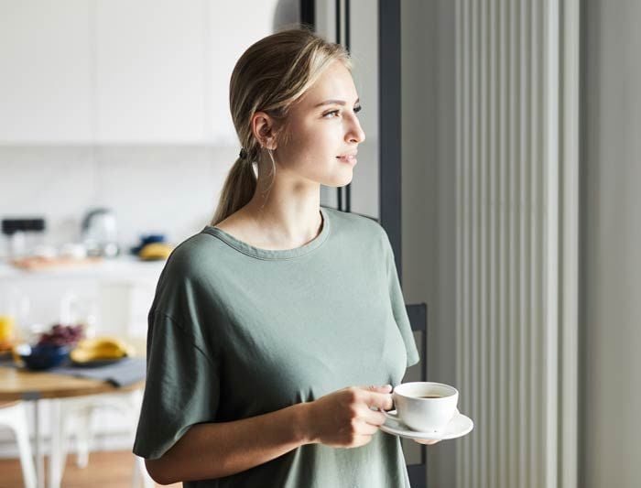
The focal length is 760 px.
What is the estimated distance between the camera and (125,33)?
4.35 meters

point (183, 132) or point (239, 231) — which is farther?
point (183, 132)

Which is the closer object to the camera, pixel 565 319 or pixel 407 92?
pixel 565 319

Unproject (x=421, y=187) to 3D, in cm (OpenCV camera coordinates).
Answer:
(31, -17, 230)

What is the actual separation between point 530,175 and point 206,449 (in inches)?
39.9

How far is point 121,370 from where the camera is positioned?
260 cm

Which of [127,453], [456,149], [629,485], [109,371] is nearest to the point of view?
[629,485]

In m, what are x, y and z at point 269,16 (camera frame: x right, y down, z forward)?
(-0.30, -1.33, 4.47)

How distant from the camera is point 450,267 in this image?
7.27 ft

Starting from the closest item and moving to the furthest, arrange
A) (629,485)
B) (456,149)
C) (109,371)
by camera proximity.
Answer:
(629,485), (456,149), (109,371)

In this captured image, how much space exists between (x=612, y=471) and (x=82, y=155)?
12.7ft

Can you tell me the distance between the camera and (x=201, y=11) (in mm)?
4398

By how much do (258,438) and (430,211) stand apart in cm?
133

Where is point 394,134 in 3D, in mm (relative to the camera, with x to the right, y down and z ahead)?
(173, -258, 1783)

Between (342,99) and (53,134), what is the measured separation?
3.53 meters

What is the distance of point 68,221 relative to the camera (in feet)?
15.5

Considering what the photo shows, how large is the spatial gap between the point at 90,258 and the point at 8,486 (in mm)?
1331

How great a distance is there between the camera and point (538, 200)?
1.71 meters

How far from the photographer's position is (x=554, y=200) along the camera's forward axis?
169 cm

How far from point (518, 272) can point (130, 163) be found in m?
3.46

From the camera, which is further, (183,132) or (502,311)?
(183,132)

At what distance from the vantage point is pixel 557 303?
5.68 ft

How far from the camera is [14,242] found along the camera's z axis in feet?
15.1
